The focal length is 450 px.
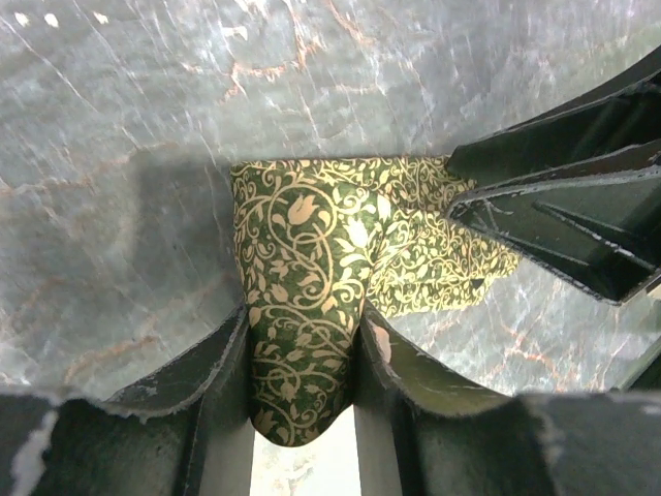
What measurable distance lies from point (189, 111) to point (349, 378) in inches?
3.98

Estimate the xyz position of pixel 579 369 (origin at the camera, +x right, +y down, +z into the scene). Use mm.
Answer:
(190, 93, 347)

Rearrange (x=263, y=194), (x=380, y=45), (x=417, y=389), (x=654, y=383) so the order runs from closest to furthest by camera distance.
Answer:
(x=417, y=389) → (x=263, y=194) → (x=380, y=45) → (x=654, y=383)

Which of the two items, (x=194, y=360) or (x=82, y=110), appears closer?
(x=194, y=360)

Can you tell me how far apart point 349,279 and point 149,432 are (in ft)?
0.228

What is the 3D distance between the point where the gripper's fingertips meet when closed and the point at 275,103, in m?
0.077

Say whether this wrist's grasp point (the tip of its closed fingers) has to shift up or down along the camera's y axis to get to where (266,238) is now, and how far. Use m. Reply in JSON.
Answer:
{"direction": "up", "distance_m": 0.021}

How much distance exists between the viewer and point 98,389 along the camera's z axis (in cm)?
13.7

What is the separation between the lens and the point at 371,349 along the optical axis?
9.9cm

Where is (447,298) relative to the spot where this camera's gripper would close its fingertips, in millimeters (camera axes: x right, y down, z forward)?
(67, 6, 77)

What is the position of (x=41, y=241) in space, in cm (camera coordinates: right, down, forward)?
(-8.3, -0.2, 12.4)

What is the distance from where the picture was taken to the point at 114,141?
13.4 centimetres

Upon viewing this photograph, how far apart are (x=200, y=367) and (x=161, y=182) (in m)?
0.079

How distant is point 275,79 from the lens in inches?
6.58

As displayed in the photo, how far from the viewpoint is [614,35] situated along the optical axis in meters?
0.339

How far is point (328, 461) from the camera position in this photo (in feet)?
0.651

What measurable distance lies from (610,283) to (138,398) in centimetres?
18.7

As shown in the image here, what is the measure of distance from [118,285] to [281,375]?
0.220ft

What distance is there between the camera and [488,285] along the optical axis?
0.844ft

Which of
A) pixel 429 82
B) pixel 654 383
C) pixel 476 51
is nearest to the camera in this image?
pixel 429 82

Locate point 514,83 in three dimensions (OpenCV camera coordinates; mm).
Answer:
(107, -96, 264)

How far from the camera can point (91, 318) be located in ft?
0.441

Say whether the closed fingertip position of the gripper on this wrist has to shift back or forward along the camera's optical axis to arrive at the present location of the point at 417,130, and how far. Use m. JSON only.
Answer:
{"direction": "forward", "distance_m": 0.068}

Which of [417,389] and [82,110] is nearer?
[417,389]

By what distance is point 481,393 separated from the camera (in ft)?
0.243

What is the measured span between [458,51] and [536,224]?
4.03 inches

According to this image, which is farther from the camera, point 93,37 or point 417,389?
point 93,37
